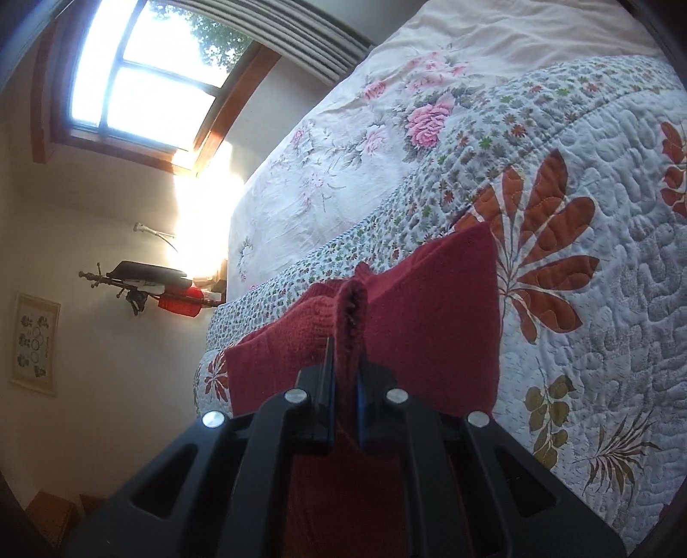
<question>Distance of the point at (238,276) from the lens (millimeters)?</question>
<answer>Approx. 1172 millimeters</answer>
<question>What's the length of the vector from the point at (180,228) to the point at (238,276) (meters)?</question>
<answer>Approx. 1.793 meters</answer>
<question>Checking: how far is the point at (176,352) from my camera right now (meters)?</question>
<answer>Approx. 2.107 meters</answer>
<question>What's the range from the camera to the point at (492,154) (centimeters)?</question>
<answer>Approx. 18.8 centimeters</answer>
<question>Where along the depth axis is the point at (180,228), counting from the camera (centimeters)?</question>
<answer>Approx. 235.1 centimeters</answer>
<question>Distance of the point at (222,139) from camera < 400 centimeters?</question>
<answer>Yep</answer>
